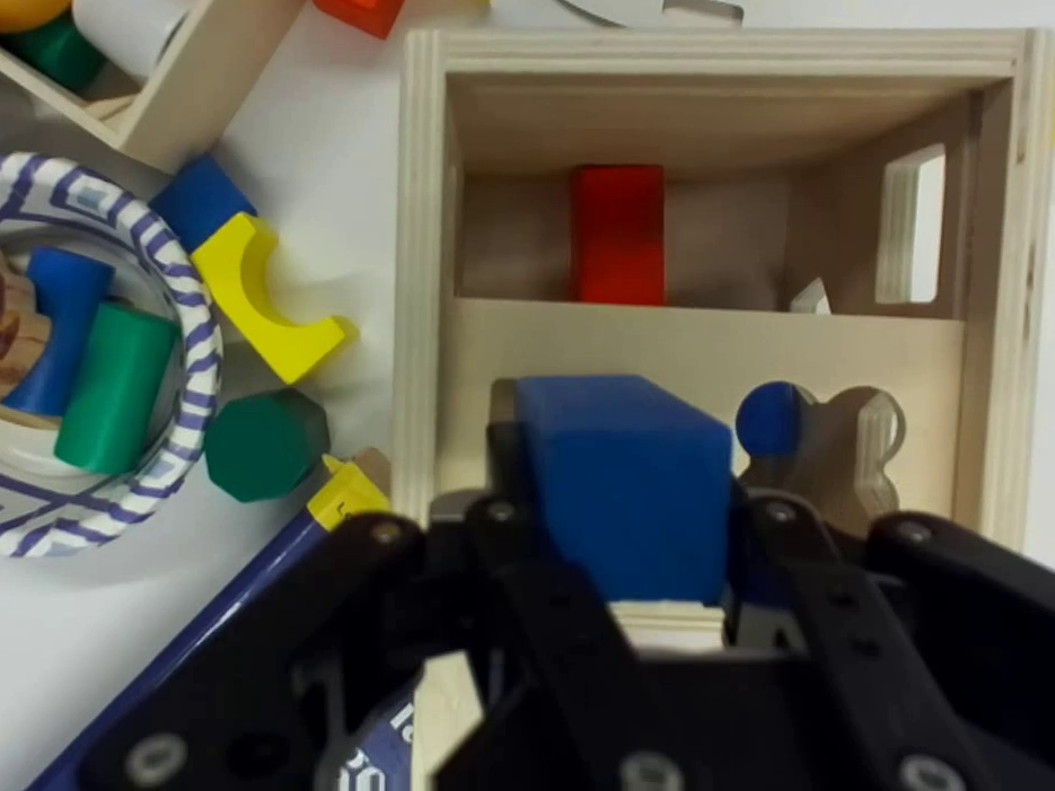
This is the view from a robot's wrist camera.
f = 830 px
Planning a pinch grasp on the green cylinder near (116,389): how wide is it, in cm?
3 cm
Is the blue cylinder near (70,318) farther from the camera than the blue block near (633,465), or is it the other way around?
The blue cylinder
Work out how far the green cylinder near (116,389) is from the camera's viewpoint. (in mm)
299 mm
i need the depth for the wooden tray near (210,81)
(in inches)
11 in
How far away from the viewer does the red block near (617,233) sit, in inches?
11 in
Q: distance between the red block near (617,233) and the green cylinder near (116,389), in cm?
18 cm
